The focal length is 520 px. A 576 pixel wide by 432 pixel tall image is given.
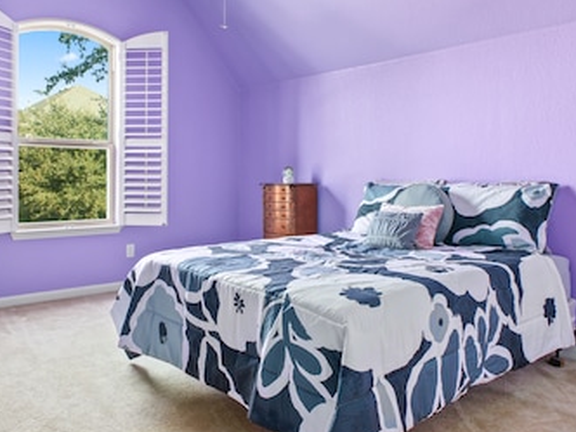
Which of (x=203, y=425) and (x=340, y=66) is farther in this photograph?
(x=340, y=66)

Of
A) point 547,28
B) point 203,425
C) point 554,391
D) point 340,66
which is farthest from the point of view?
point 340,66

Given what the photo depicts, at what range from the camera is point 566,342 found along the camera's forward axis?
311cm

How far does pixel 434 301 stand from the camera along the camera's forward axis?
222 cm

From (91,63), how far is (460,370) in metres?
4.12

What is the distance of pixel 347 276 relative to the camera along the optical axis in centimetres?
233

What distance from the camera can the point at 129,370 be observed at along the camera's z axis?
115 inches

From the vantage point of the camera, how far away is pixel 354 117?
466 centimetres

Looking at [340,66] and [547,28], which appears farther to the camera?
[340,66]

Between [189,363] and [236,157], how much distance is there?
11.5 feet

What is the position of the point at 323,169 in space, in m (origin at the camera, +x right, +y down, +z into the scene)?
(0.33, -0.46, 4.96)

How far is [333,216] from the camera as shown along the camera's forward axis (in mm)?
4907

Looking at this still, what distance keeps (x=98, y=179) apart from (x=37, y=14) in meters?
1.53

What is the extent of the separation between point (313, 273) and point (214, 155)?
3.36m

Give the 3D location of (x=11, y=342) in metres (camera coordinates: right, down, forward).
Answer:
(-1.79, 0.81, 3.33)

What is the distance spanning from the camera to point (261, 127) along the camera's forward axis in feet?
18.1

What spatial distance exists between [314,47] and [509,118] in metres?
1.86

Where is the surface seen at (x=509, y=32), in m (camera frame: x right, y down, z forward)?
(1.51, -1.27, 3.59)

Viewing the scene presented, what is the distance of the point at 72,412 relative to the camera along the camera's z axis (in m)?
2.41

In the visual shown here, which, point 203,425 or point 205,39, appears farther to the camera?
point 205,39

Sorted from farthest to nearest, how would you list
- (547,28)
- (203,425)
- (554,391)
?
(547,28) → (554,391) → (203,425)

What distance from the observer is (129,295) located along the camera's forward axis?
2.90 meters

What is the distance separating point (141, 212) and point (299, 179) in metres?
1.57
